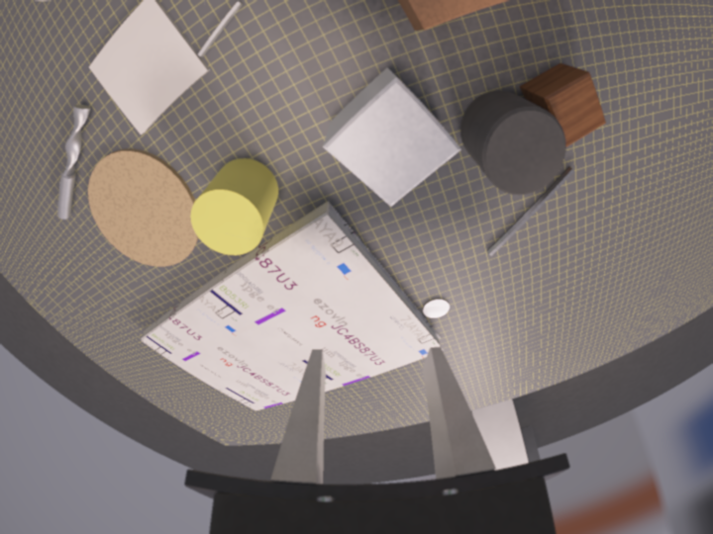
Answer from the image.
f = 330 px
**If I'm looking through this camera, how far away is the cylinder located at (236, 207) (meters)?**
0.148 m

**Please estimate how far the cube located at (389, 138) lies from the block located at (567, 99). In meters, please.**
0.091 m

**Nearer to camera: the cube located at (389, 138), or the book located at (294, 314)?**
The cube

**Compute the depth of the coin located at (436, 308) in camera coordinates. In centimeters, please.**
25.1 cm

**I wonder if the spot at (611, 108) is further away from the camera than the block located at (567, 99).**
Yes

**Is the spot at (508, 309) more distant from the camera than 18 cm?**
Yes

